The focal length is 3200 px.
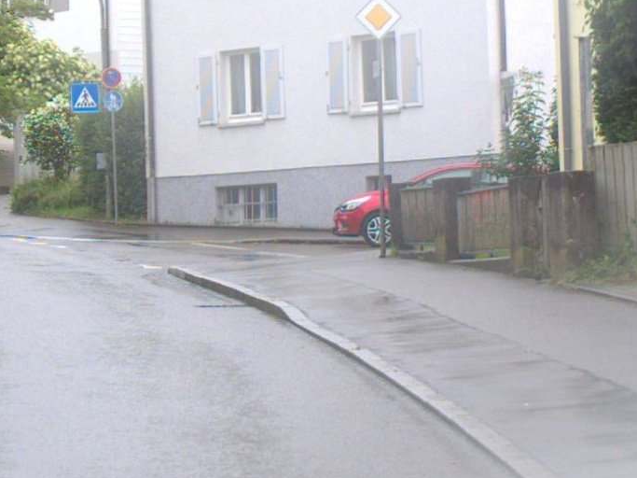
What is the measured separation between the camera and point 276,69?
6354cm

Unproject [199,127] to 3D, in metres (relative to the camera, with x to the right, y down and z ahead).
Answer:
(-2.42, -2.25, 64.93)

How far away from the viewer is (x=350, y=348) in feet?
76.3

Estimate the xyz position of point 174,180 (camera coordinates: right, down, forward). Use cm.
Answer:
(-295, -118, 6574)

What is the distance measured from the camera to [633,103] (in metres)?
34.7

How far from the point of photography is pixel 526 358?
20.8 metres

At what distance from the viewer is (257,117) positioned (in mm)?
63718

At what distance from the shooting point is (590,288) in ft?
92.3

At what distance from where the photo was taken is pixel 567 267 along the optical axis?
98.9ft

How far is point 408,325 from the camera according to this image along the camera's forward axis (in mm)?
24445

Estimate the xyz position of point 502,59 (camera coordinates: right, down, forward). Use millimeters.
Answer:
(3366, -3277, 58990)

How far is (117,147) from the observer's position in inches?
2686

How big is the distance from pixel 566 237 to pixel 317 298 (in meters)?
3.47

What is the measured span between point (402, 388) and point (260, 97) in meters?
44.7
